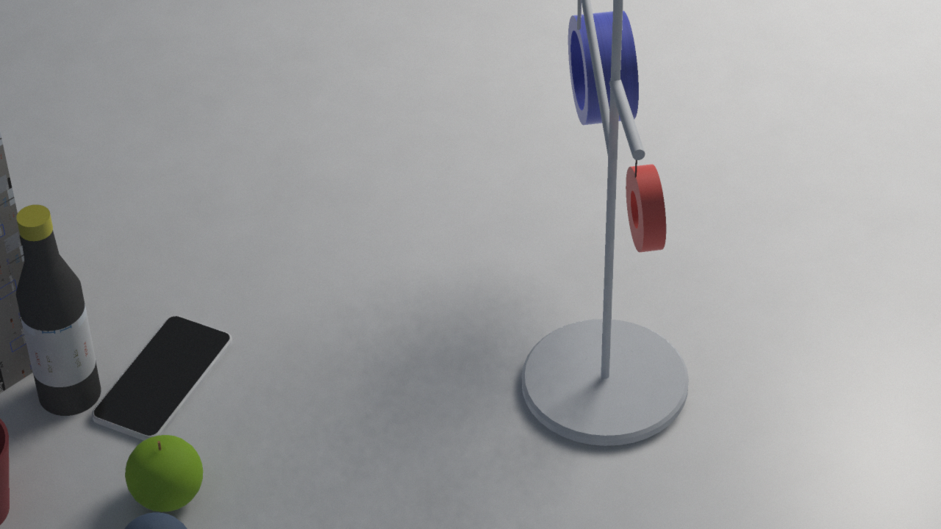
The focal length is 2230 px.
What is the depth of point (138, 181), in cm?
237.3
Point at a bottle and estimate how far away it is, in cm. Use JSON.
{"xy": [54, 320], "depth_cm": 204.2}
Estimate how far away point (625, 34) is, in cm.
206.7
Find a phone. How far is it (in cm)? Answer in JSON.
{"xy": [162, 378], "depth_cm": 215.1}
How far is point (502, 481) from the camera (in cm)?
206.0
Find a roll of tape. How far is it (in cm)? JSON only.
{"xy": [645, 208], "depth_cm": 182.0}
